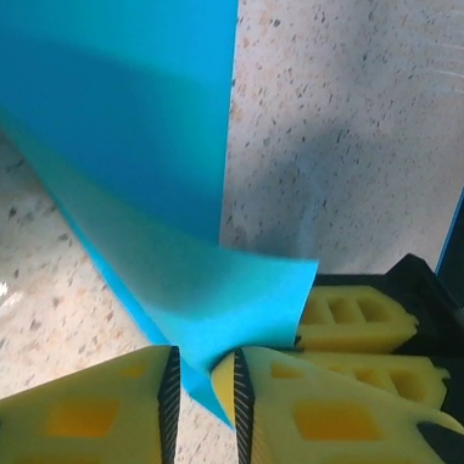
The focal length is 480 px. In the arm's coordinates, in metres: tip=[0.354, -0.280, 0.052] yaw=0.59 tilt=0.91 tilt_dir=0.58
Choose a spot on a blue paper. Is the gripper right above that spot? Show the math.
Blue paper: pixel (91, 31)
Going straight down, the gripper lands at: (76, 287)
Gap right in the picture ≈ 0.011 m
Gap up in the picture ≈ 0.059 m
Picture right, in the arm's axes = (cos(yaw), sin(yaw)) = (cos(0.59), sin(0.59)) = (0.831, 0.556)
Picture up, in the arm's axes = (-sin(yaw), cos(yaw)) = (-0.556, 0.831)
Move = gap right × picture right + gap up × picture up = 0.011 × (0.831, 0.556) + 0.059 × (-0.556, 0.831) = (-0.024, 0.055) m
Goal = tip + move = (0.354, -0.280) + (-0.024, 0.055) = (0.330, -0.225) m
Distance to move = √((-0.024)² + 0.055²) = 0.060 m
Lined up (within 0.02 m)? 0.060 ≥ 0.02, so no
